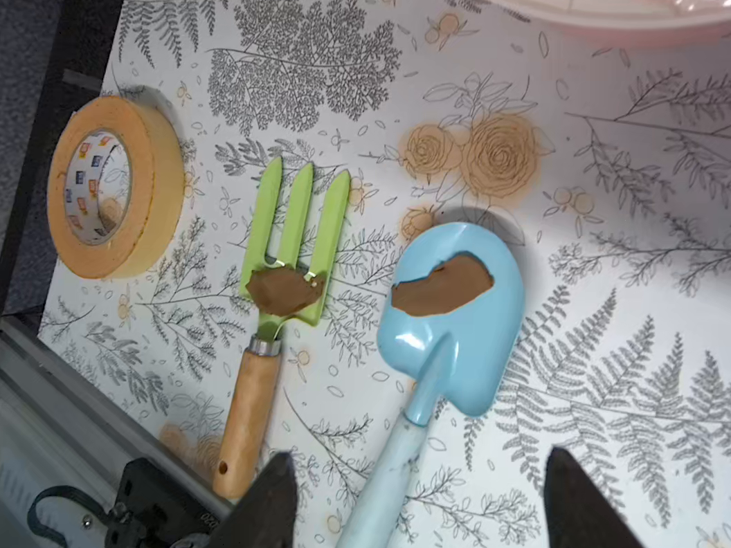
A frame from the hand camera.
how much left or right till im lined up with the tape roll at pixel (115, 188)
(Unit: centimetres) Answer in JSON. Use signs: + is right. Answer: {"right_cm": -23.7}
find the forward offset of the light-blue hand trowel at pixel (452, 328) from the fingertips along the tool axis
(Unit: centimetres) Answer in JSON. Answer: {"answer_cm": 12.6}
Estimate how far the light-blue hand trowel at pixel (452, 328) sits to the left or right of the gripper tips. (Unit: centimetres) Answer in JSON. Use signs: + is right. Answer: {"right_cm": 1.7}
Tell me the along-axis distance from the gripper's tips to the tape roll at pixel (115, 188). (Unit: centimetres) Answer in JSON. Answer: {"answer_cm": 26.7}
